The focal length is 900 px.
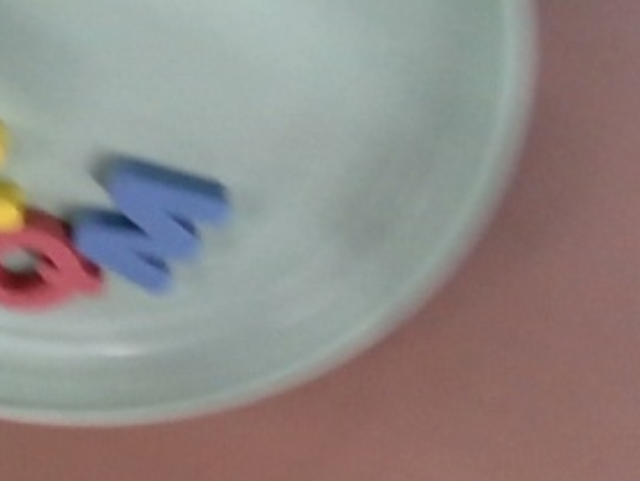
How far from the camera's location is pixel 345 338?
0.252 meters

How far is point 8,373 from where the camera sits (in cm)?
25.2

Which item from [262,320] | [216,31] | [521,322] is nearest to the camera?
[216,31]

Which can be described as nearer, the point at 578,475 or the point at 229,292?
the point at 229,292

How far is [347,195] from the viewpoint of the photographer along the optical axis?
0.799 ft

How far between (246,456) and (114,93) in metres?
0.164

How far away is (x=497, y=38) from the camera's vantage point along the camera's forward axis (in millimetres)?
199

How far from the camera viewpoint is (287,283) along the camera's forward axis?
258 mm

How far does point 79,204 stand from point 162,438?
0.376 ft

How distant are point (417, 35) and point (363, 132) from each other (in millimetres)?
30

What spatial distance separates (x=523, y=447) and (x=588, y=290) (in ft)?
0.278

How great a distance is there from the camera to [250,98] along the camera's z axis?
221mm

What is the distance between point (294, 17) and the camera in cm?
20.8

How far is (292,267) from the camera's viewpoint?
256mm

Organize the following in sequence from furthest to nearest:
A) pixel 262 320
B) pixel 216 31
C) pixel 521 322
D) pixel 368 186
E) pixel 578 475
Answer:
pixel 578 475
pixel 521 322
pixel 262 320
pixel 368 186
pixel 216 31

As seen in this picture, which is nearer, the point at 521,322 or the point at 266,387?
the point at 266,387

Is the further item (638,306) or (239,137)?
(638,306)

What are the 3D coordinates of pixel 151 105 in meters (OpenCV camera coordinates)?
(-0.041, -0.033, 0.217)

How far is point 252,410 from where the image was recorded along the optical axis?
31.1 cm

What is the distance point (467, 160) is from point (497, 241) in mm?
56

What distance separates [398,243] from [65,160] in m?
0.090

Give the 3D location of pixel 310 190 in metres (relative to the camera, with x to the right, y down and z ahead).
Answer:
(-0.003, -0.013, 0.242)

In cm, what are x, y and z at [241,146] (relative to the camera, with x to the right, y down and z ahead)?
(-2.0, -2.4, 23.0)
